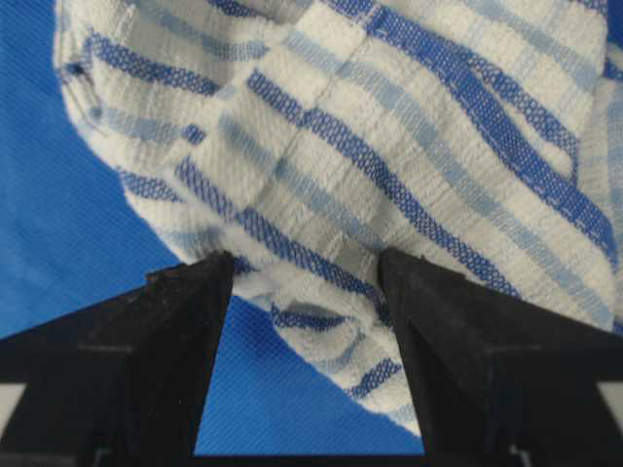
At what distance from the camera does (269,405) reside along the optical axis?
0.185 metres

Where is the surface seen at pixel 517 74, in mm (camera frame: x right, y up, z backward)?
(52, 42, -157)

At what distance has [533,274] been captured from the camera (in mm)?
159

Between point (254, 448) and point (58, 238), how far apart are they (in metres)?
0.083

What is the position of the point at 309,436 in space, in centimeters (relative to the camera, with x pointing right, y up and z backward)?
(0.0, -5.7, -18.6)

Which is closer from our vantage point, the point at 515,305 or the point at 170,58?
the point at 515,305

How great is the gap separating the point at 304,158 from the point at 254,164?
0.012 metres

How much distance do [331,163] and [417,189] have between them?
0.89 inches

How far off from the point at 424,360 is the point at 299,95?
0.069 meters

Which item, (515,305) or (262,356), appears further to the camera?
(262,356)

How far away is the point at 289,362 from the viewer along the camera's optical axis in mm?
184

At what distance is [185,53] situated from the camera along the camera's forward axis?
155mm

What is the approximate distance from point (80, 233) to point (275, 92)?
0.070 m

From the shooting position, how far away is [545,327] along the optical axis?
92 mm

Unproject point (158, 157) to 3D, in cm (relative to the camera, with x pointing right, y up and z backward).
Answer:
(-3.8, 2.2, -15.7)

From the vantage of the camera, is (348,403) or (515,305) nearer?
(515,305)

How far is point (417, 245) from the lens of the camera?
15.9 centimetres

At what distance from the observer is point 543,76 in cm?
15.7

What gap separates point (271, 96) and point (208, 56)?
0.79 inches

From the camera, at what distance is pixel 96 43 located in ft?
0.484

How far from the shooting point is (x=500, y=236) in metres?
0.160
